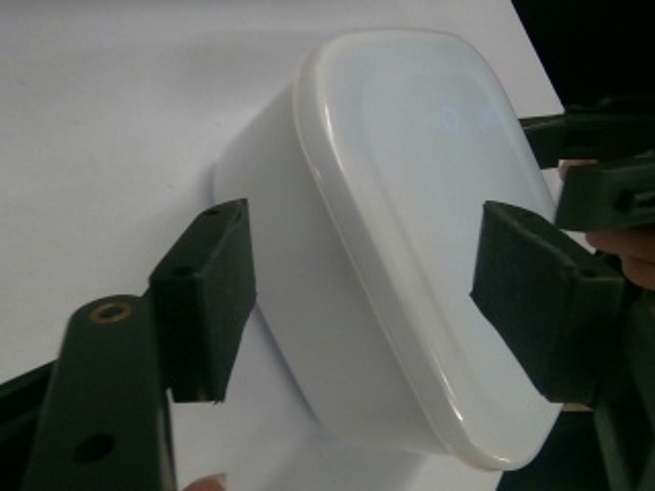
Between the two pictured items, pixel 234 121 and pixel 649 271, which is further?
pixel 649 271

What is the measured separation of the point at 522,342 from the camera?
86 millimetres

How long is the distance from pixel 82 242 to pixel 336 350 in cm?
7.6

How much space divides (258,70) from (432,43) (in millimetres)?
73

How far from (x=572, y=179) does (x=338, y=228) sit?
0.112m

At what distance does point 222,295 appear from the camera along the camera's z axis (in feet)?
0.276

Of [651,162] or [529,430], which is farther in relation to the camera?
[651,162]

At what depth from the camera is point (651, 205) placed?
0.544 ft

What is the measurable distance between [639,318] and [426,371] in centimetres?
5.2

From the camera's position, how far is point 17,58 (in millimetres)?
122

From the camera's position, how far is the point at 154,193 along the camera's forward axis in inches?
5.43

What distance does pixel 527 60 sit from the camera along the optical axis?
423mm

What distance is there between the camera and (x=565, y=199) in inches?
6.73

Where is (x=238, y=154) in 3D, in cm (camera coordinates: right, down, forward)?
(-2.7, -2.7, 13.3)

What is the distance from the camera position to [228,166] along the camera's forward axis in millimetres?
139

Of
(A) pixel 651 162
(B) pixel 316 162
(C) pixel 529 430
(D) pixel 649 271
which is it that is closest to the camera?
(B) pixel 316 162

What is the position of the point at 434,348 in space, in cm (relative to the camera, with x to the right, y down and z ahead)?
(2.6, 2.5, 10.9)

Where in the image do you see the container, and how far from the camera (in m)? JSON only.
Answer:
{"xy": [394, 205], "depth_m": 0.111}
